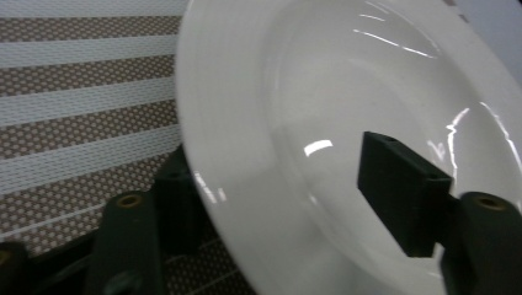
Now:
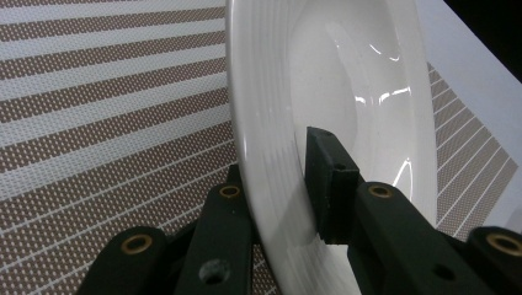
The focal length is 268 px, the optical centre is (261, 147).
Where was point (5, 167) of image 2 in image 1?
[60, 143]
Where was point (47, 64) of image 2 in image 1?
[113, 28]
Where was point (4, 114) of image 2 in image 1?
[64, 80]
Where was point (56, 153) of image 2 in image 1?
[114, 132]
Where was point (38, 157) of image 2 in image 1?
[96, 136]
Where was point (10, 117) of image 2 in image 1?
[70, 84]
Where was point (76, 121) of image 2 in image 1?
[140, 97]
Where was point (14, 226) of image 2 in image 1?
[63, 216]
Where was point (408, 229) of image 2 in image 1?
on the gripper
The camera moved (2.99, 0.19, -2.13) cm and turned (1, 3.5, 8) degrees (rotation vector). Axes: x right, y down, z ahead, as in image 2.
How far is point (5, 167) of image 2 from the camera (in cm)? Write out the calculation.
Same point in image 1: (60, 143)
Lens distortion: small
With the camera's turn undone = (60, 143) rotated by (-1, -3.5, -8) degrees = (35, 178)
Parallax in x = 35 - 5 = 30 px
Pixels from centre = 35 - 261 = -226 px
Depth = (focal length × move right - pixels from centre × move ahead) / parallax = (268 × 2.99 - (-226) × (-2.13)) / 30 = (801.32 - 481.38) / 30 = 319.94 / 30 = 10.7 cm
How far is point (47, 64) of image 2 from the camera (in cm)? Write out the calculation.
Same point in image 1: (113, 28)
Lens distortion: small
With the camera's turn undone = (113, 28) rotated by (-1, -3.5, -8) degrees = (77, 53)
Parallax in x = 77 - 47 = 30 px
Pixels from centre = 77 - 261 = -184 px
Depth = (focal length × move right - pixels from centre × move ahead) / parallax = (268 × 2.99 - (-184) × (-2.13)) / 30 = (801.32 - 391.92) / 30 = 409.4 / 30 = 13.6 cm
